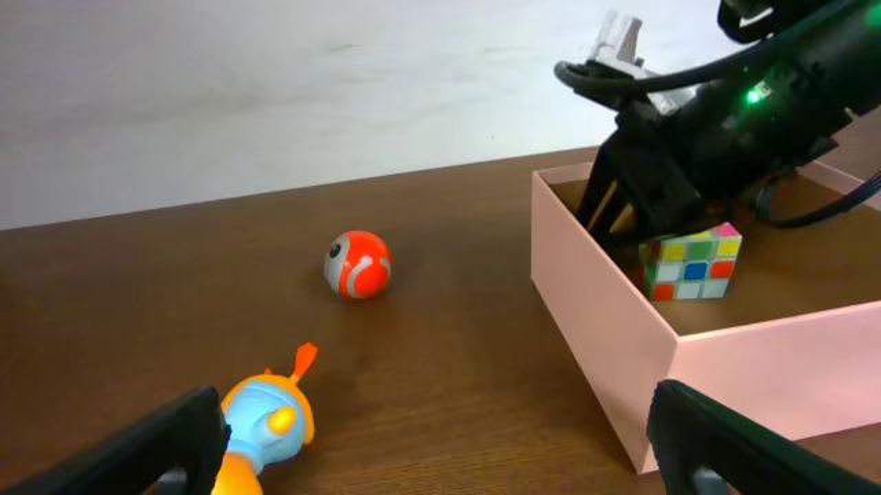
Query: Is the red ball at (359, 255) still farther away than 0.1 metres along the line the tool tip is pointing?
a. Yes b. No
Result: a. Yes
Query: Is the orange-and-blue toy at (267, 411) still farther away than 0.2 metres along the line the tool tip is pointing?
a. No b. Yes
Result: a. No
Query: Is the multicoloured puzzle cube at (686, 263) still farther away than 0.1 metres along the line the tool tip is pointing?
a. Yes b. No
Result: a. Yes
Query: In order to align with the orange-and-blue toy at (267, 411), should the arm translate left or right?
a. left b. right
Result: a. left
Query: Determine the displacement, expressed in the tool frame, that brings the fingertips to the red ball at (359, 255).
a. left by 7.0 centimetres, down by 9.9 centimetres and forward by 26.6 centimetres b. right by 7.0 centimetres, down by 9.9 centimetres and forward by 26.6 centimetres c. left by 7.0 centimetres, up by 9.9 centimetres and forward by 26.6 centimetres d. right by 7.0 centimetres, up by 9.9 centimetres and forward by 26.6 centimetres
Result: a. left by 7.0 centimetres, down by 9.9 centimetres and forward by 26.6 centimetres
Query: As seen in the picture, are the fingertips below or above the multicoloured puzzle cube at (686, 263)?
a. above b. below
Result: b. below
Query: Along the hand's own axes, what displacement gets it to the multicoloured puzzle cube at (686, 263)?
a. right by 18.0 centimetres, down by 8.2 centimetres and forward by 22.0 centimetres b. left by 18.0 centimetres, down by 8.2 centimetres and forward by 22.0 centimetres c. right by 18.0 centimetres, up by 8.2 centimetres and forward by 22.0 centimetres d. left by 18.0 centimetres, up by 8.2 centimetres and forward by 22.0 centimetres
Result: a. right by 18.0 centimetres, down by 8.2 centimetres and forward by 22.0 centimetres
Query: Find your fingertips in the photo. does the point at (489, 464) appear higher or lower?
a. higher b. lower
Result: b. lower
